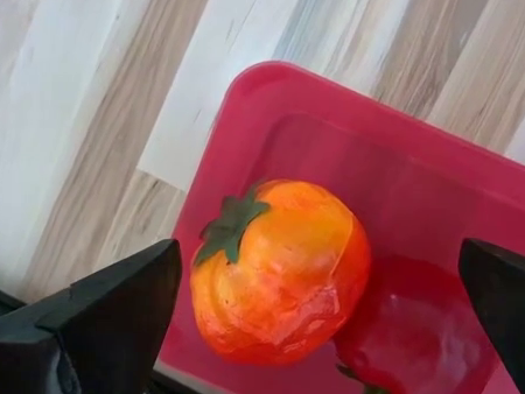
The gripper needs to line up with the orange tomato; what side-to-side move does that take?
0.5 in to the left

Distance from the jaw tips to the orange tomato along the approach axis?
0.6 in

